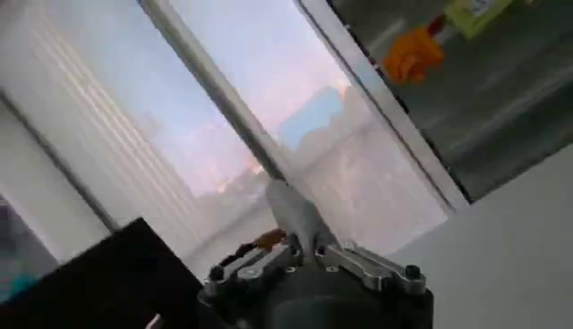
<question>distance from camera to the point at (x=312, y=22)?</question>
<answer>150.9 centimeters</answer>
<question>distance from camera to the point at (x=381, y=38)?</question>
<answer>141.4 centimeters</answer>
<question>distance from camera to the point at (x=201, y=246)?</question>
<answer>204.4 centimeters</answer>
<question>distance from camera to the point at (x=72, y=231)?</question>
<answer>219.6 centimeters</answer>
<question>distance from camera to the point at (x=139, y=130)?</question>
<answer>194.6 centimeters</answer>
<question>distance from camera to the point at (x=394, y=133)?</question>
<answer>156.4 centimeters</answer>
